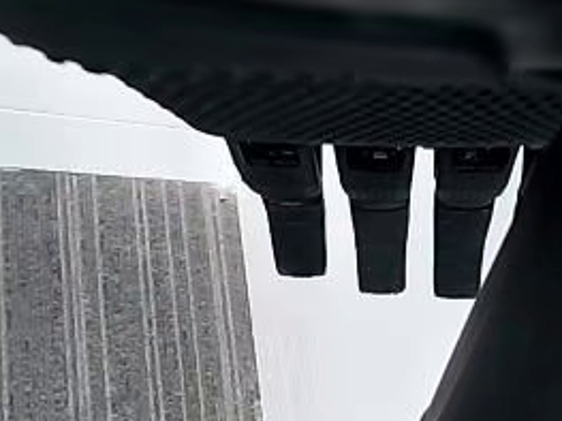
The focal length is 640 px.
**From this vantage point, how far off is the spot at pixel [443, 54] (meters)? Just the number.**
0.055

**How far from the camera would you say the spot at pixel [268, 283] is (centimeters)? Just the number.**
62.7

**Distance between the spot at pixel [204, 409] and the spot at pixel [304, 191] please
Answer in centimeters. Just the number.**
54.0

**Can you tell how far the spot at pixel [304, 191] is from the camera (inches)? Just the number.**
5.2

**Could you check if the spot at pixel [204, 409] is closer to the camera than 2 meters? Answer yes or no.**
Yes.

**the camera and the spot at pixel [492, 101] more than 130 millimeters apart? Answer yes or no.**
No.

